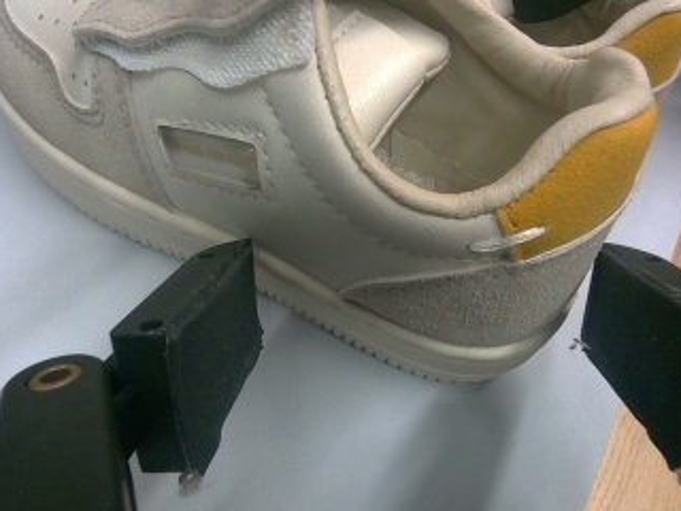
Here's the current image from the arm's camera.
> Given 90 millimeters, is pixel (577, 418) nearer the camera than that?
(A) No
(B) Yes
A
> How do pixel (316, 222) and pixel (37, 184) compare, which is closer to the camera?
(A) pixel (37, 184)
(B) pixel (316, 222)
B
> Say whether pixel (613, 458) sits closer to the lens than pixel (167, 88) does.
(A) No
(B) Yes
A
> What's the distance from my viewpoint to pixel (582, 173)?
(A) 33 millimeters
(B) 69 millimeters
B
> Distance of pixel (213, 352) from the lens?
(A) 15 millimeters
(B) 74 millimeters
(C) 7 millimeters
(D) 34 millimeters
B
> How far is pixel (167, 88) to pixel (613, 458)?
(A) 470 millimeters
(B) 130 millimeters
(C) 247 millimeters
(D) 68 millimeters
B
